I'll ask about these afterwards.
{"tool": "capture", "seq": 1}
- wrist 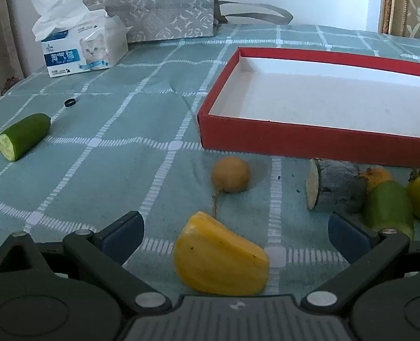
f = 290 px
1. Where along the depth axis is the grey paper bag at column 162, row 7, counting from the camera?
49.2 cm
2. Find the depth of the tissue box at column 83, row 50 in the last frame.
41.5 cm
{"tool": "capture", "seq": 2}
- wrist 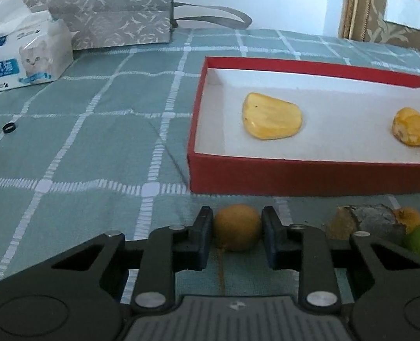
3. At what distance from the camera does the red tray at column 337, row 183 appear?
18.5 cm
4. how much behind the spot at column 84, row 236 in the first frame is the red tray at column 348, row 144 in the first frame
11.3 cm
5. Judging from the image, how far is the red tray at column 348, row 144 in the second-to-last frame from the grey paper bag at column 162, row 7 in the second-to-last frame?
45.2 cm
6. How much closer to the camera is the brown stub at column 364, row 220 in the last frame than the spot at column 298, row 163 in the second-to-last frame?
9.4 cm
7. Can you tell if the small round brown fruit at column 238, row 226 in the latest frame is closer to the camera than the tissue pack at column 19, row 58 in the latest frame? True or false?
True
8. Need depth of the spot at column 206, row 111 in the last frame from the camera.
28.0 cm
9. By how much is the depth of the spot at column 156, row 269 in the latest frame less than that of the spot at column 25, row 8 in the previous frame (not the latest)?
72.8 cm
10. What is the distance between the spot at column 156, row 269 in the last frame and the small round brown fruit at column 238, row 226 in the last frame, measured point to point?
7.4 cm
